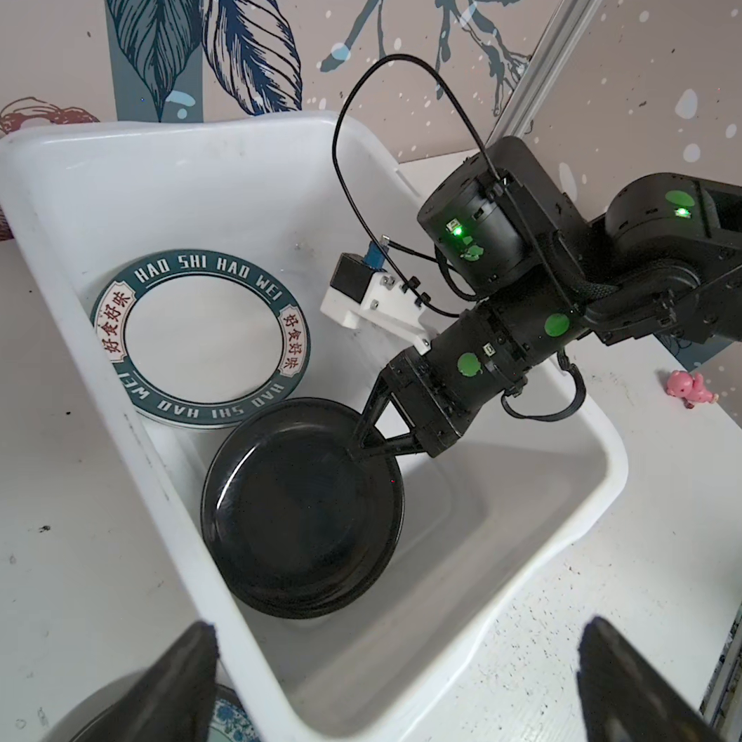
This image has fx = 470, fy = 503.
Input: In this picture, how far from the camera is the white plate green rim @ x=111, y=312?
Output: 40.0 cm
